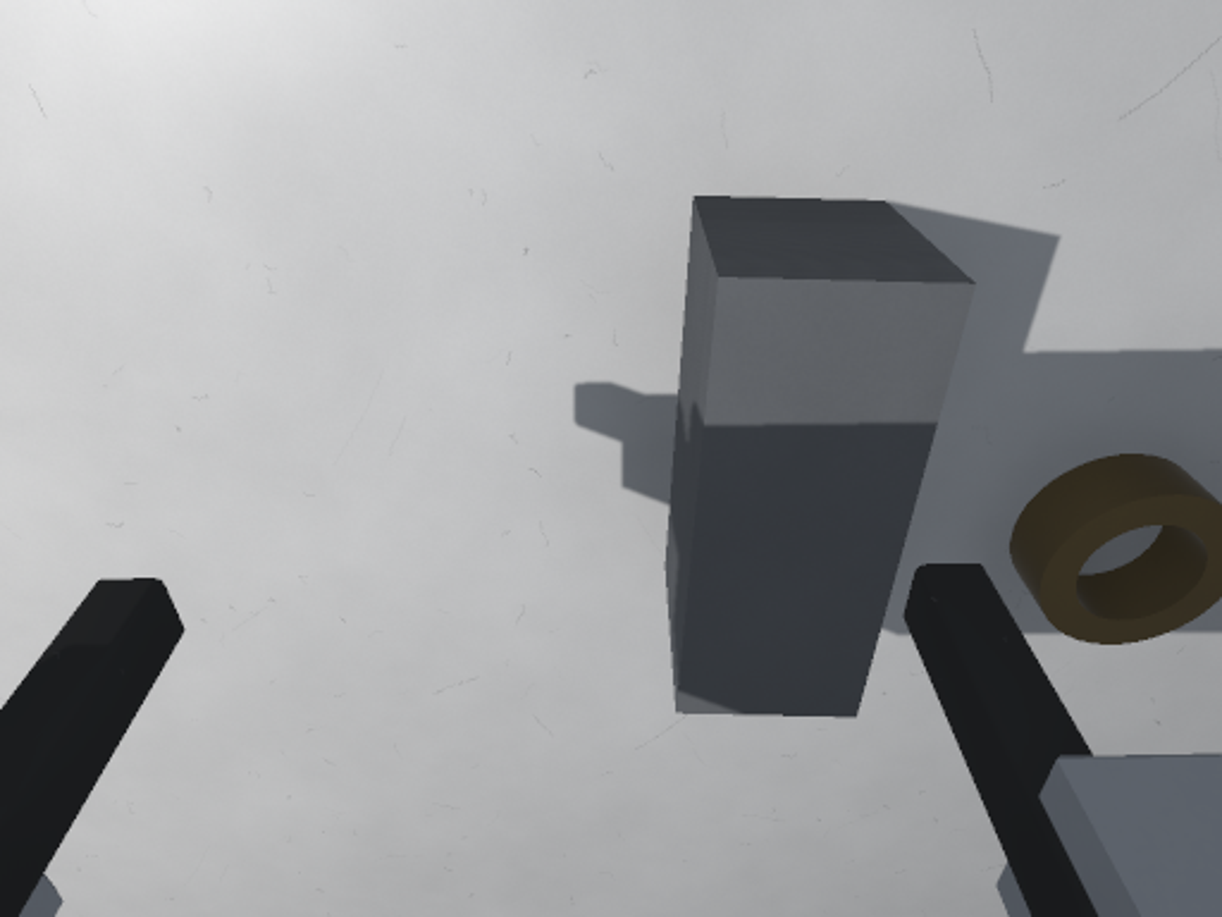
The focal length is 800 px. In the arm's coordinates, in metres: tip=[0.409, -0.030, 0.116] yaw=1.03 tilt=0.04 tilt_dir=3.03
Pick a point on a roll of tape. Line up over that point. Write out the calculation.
Roll of tape: at (1139, 583)
Spot straight below the gripper: (575, 323)
Error right in the image ~ 0.154 m
Error up in the image ~ -0.076 m
Image right, in the arm's axes = (cos(yaw), sin(yaw)) = (cos(1.03), sin(1.03)) = (0.515, 0.857)
Image up, in the arm's axes = (-sin(yaw), cos(yaw)) = (-0.857, 0.515)
Move = error right * image right + error up * image up = 0.154 * (0.515, 0.857) + (-0.076) * (-0.857, 0.515) = (0.144, 0.093) m
Goal = tip + move = (0.409, -0.030) + (0.144, 0.093) = (0.553, 0.063) m
Length of the move = sqrt(0.144**2 + 0.093**2) = 0.171 m
Lined up to begin with (within 0.02 m)? 0.171 >= 0.02, so no
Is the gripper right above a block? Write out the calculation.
Block: at (800, 445)
Spot straight below the gripper: (575, 323)
Error right in the image ~ 0.044 m
Error up in the image ~ -0.003 m
Image right, in the arm's axes = (cos(yaw), sin(yaw)) = (cos(1.03), sin(1.03)) = (0.515, 0.857)
Image up, in the arm's axes = (-sin(yaw), cos(yaw)) = (-0.857, 0.515)
Move = error right * image right + error up * image up = 0.044 * (0.515, 0.857) + (-0.003) * (-0.857, 0.515) = (0.025, 0.036) m
Goal = tip + move = (0.409, -0.030) + (0.025, 0.036) = (0.434, 0.006) m
Length of the move = sqrt(0.025**2 + 0.036**2) = 0.044 m
Lined up (within 0.02 m)? 0.044 >= 0.02, so no
